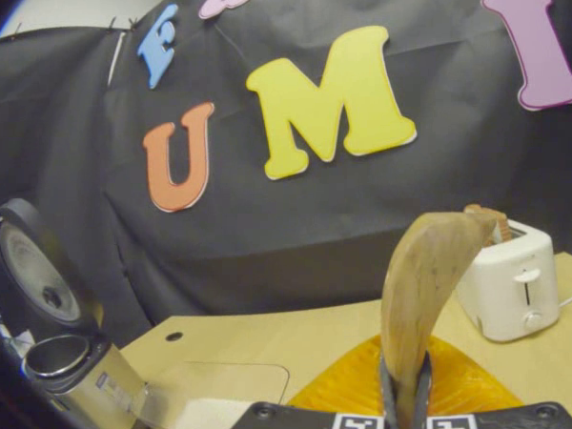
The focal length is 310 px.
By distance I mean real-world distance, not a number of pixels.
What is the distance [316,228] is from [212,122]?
428 mm

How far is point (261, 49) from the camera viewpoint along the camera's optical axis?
695mm

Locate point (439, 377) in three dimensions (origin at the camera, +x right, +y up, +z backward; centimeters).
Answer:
(4.9, -6.7, -8.8)

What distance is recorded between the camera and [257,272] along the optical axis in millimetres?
771

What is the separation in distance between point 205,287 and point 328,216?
472 mm

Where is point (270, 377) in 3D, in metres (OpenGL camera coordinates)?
(-0.052, -0.307, -0.471)

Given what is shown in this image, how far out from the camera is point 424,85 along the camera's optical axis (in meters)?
0.490

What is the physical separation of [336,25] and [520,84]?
0.420 metres

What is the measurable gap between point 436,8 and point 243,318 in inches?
37.00

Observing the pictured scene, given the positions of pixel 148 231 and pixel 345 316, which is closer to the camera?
pixel 345 316

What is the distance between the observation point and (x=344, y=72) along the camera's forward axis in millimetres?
574

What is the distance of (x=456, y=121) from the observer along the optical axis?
0.469 metres

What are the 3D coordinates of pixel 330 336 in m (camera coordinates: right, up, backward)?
(0.070, -0.261, -0.556)

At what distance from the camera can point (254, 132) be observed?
0.719 meters

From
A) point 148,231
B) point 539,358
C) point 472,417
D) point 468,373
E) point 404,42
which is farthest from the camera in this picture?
point 148,231

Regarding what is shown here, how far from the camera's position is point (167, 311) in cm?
101.2

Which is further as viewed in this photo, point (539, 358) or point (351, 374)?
point (539, 358)

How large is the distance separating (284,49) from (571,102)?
2.073 feet

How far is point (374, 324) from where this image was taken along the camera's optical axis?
546 millimetres

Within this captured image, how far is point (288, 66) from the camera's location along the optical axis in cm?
64.9

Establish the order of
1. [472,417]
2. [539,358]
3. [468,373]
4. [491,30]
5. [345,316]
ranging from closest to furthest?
[472,417] → [468,373] → [539,358] → [491,30] → [345,316]

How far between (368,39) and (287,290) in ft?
2.184
